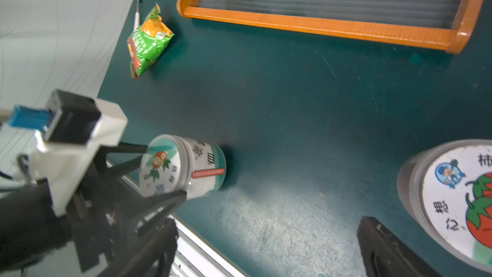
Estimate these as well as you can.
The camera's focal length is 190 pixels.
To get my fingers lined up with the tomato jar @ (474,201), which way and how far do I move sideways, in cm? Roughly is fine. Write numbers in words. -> right by fifteen centimetres
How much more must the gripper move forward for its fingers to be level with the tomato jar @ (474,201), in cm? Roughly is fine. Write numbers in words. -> four centimetres
